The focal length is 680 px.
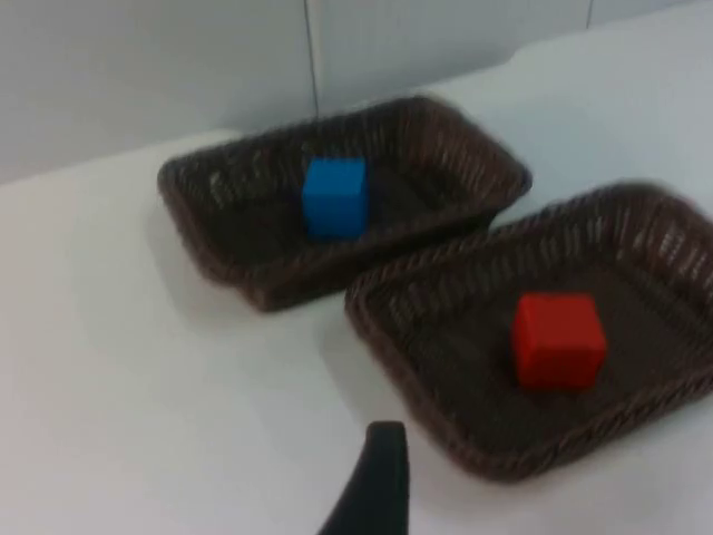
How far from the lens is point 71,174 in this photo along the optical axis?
2.382 ft

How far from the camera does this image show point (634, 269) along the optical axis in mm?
572

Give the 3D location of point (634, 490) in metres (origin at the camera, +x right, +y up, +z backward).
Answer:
(0.175, -0.135, -0.441)

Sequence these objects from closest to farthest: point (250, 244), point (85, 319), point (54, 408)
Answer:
point (54, 408) < point (85, 319) < point (250, 244)

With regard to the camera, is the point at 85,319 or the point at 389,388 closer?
the point at 389,388

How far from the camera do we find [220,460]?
46.7 cm

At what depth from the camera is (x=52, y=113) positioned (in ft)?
2.275

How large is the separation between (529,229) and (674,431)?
0.588 ft

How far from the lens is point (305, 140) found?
652 millimetres

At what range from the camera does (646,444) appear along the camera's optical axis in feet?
1.528

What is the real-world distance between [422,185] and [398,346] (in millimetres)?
212

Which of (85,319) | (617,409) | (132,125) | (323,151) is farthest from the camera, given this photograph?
(132,125)

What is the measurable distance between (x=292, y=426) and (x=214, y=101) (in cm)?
42.8

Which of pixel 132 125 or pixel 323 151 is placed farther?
pixel 132 125

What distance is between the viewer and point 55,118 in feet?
2.290

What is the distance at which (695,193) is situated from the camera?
0.668 meters

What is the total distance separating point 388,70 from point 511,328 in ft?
1.449

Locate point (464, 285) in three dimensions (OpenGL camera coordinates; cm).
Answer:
(8.2, -0.4, -53.9)

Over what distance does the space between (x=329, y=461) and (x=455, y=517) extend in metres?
0.090

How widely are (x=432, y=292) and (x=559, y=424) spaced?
134 millimetres

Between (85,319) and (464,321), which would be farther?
(85,319)

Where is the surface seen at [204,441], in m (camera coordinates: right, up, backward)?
(-0.109, -0.113, -0.478)

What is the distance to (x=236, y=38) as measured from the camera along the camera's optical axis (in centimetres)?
73.2
